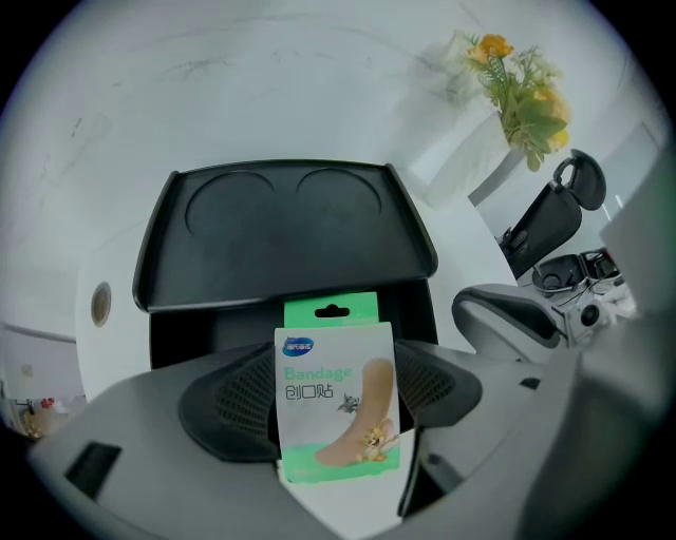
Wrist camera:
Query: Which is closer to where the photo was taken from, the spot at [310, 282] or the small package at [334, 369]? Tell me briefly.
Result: The small package at [334, 369], it seems.
